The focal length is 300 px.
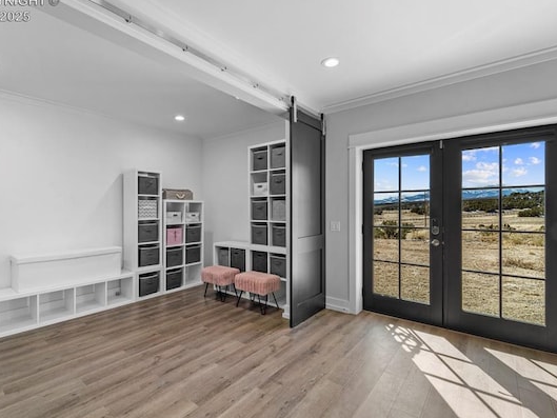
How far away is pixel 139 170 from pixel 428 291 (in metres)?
4.15

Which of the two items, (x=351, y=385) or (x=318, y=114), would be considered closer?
(x=351, y=385)

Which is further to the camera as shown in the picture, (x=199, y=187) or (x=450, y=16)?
(x=199, y=187)

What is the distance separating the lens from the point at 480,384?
2.28 m

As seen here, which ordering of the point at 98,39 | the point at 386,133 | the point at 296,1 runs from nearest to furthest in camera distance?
the point at 296,1 → the point at 98,39 → the point at 386,133

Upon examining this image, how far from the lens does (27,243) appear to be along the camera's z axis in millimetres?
3513

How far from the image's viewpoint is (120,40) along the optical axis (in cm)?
192

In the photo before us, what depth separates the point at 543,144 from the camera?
112 inches

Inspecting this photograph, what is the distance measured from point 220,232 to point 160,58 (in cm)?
370

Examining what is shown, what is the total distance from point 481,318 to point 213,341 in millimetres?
2725

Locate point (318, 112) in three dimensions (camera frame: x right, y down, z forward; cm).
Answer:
(51, -126, 392)

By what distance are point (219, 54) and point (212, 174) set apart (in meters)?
3.31

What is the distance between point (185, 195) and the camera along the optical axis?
4973mm

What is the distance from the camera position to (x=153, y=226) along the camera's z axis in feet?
14.7

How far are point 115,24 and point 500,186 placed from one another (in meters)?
3.52

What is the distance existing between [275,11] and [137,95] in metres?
2.25

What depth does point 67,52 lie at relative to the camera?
2.55m

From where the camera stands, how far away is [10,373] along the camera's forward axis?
230 centimetres

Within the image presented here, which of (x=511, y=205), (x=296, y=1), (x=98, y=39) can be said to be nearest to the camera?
(x=296, y=1)

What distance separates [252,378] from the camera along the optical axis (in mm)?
2301

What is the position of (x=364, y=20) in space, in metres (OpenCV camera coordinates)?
(0.62, -1.37, 2.22)

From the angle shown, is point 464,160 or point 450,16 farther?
point 464,160

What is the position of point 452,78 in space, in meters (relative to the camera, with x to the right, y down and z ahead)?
(1.74, -1.31, 3.10)
